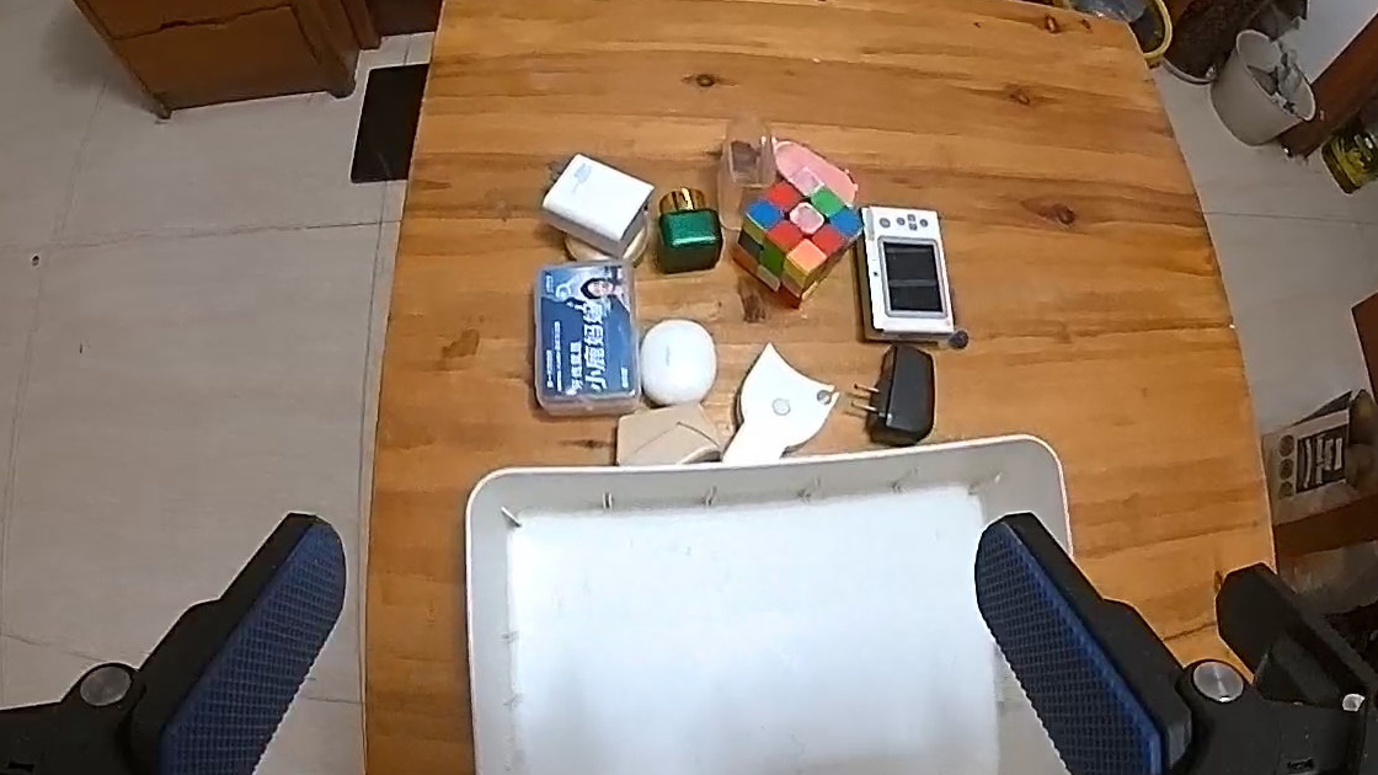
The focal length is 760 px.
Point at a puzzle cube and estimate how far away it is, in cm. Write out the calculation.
Location: (797, 234)
Edge pixels: (756, 277), (831, 188)
Size in pixels = sqrt((831 - 756)^2 + (277 - 188)^2) = 116 px
Actual size ≈ 7.3 cm
Depth = focal length * actual size / size in pixels = 760 * 7.3 / 116 = 47.8 cm
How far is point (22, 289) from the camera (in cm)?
113.3
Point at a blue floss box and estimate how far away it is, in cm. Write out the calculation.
Location: (586, 311)
Edge pixels: (583, 264), (588, 412)
Size in pixels = sqrt((588 - 583)^2 + (412 - 264)^2) = 148 px
Actual size ≈ 8.8 cm
Depth = focal length * actual size / size in pixels = 760 * 8.8 / 148 = 45.2 cm
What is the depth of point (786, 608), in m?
0.41
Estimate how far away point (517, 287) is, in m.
0.47
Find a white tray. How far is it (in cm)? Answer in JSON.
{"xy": [749, 700], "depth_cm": 38.4}
